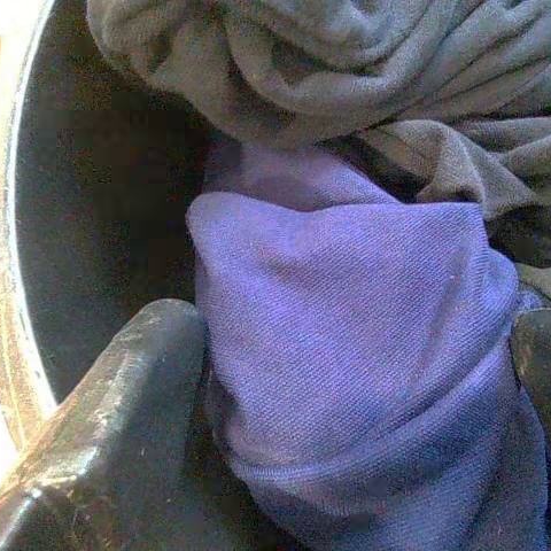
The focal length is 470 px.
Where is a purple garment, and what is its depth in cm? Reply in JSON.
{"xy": [373, 418], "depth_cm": 8.5}
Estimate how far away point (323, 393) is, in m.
0.087
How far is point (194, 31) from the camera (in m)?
0.100
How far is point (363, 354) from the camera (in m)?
0.091
